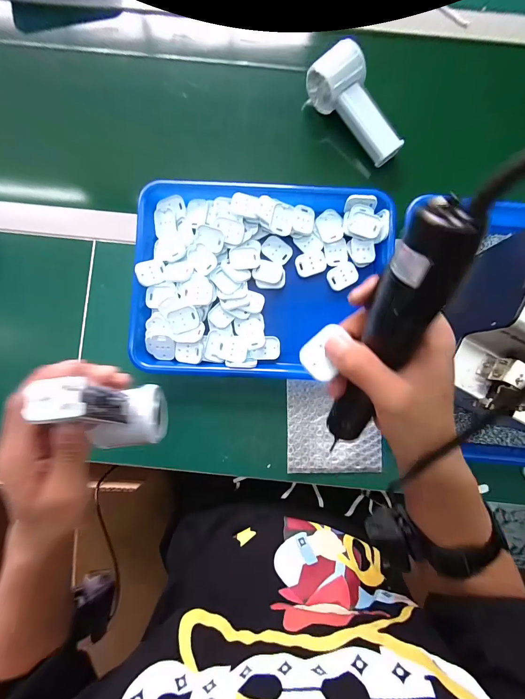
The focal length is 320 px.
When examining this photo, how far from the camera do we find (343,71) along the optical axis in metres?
0.396

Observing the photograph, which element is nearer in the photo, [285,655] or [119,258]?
[285,655]

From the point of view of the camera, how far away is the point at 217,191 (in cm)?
41.5

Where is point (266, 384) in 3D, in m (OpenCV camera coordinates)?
(0.006, 0.048, 0.431)

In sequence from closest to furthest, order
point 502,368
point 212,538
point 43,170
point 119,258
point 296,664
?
1. point 296,664
2. point 502,368
3. point 212,538
4. point 119,258
5. point 43,170

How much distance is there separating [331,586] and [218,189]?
0.492 meters

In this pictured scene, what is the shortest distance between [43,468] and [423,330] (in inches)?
11.13

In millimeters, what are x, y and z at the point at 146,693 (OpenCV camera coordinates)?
(-80, 239, 220)

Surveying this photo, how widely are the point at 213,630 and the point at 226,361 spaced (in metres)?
0.264

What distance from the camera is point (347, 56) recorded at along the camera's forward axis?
15.50 inches

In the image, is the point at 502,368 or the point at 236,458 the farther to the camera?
the point at 236,458

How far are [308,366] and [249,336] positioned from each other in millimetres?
186

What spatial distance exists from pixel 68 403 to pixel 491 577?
390 mm

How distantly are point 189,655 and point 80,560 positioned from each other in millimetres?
259

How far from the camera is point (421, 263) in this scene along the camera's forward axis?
167mm

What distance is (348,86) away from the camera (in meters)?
0.406

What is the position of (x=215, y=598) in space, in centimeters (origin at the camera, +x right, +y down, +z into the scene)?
(-4.9, 26.0, 33.1)

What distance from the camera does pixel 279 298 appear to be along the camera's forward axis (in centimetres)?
43.4

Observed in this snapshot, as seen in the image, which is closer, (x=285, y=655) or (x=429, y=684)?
(x=429, y=684)

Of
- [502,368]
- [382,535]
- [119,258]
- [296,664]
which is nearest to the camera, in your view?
[296,664]

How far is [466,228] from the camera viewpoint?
0.505 feet

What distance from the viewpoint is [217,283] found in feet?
1.364

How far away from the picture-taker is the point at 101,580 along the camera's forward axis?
332 millimetres
